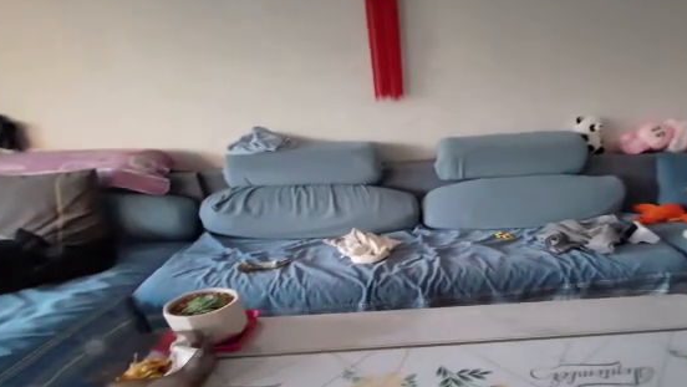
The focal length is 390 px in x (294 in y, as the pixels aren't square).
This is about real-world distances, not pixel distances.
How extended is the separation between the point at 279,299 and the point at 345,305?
20.5 cm

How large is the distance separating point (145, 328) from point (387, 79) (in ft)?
4.875

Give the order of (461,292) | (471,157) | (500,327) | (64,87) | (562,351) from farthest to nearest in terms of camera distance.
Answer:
(64,87)
(471,157)
(461,292)
(500,327)
(562,351)

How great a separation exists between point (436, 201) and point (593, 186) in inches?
26.61

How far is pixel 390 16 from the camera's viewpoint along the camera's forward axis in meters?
1.670

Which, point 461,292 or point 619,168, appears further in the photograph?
point 619,168

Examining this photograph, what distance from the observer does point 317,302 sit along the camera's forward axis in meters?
1.186

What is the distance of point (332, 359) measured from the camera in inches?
26.26

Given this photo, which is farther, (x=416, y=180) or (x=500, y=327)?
(x=416, y=180)

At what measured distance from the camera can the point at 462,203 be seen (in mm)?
1620

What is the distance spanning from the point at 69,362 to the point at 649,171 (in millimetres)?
2322

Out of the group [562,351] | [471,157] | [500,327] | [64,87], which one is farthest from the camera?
[64,87]

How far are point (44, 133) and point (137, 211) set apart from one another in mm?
659

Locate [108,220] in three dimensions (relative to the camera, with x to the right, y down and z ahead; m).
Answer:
(-0.874, 0.161, 1.704)

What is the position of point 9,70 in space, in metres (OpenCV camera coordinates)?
(-1.240, -0.566, 2.008)

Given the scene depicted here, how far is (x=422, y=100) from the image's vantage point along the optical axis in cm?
179.8

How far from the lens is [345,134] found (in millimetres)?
1825

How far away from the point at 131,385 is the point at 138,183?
1.330m

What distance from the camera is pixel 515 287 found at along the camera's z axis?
1.104 m

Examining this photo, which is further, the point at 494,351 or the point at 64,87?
the point at 64,87

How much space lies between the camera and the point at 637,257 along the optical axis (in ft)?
3.662

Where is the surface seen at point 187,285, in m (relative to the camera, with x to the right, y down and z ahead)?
(-0.478, 0.382, 1.266)

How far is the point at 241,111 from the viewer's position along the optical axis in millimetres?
1901
